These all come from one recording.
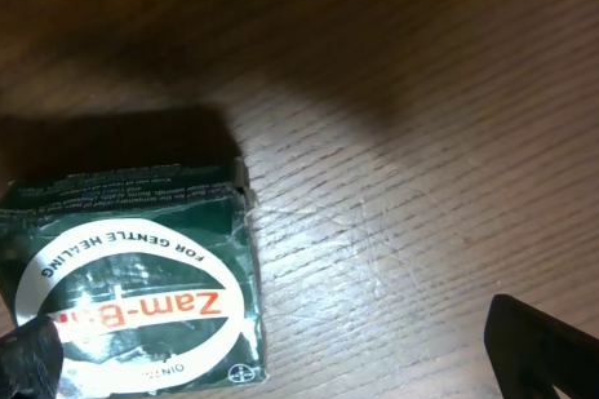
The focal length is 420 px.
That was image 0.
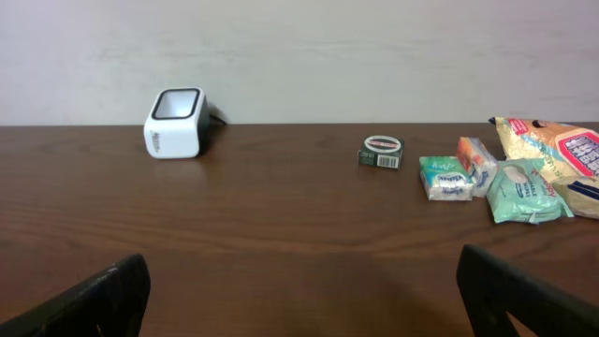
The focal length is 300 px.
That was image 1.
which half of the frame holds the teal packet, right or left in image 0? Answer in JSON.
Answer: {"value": "left"}
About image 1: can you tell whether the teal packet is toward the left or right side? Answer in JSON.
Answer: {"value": "right"}
